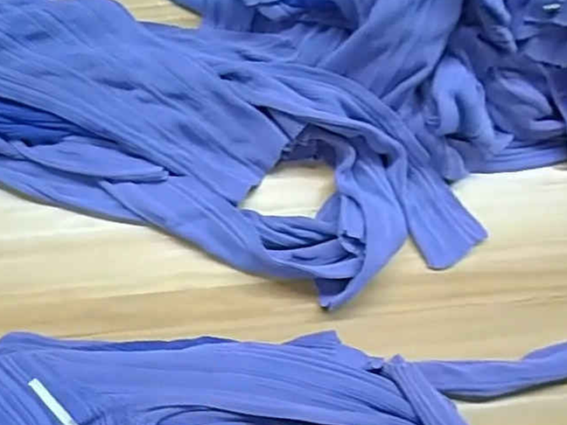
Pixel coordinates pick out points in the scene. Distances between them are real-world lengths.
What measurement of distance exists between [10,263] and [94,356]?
0.505ft

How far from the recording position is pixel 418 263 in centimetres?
58.9

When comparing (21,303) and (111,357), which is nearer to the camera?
(111,357)

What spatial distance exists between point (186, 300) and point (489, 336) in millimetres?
336

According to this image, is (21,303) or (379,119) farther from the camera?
(379,119)

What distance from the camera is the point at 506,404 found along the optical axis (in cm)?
55.4

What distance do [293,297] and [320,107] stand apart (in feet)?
0.65

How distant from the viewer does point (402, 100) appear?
0.58 m

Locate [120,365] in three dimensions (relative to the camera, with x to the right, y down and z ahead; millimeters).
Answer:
(-142, 134, 431)

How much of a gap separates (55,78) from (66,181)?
109 millimetres

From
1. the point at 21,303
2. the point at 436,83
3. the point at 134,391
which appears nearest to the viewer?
the point at 134,391

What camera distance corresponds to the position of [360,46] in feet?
1.78

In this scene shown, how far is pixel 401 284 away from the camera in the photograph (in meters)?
0.58

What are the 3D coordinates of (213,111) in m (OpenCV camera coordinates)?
(-0.078, -0.109, 0.566)

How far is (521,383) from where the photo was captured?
552 millimetres

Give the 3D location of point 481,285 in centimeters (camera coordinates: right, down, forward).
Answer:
(20.2, 7.9, 60.3)

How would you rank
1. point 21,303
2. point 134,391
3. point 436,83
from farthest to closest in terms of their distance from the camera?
point 436,83
point 21,303
point 134,391

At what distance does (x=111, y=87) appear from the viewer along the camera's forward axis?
1.763 ft

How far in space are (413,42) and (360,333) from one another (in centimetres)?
30.8

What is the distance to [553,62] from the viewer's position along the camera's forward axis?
59.9 centimetres

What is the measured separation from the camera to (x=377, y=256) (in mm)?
543

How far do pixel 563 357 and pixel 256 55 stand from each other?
43.9cm

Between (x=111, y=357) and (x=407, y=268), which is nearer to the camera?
(x=111, y=357)
